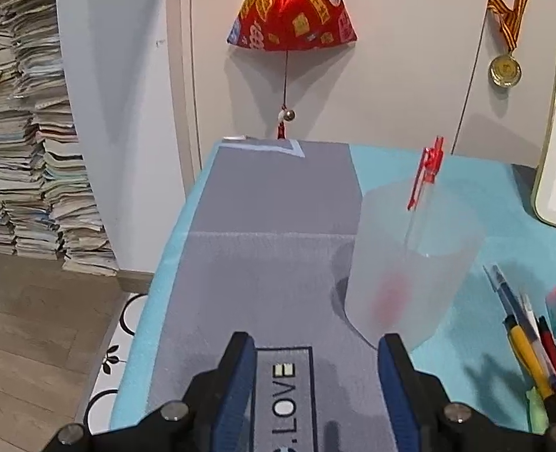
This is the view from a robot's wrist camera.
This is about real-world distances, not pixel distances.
measured distance the point at (389, 236) to the point at (166, 323): 168 mm
measured distance the point at (115, 363) to the point at (481, 379): 816 mm
measured distance the point at (452, 286) to the point at (95, 125): 695 mm
camera range to the point at (95, 125): 642 mm
the point at (142, 383) distance from viewpoint: 208 mm
the point at (389, 236) distance to camera: 179 mm
camera depth of the point at (115, 363): 771 mm
range to the point at (481, 379): 205 mm
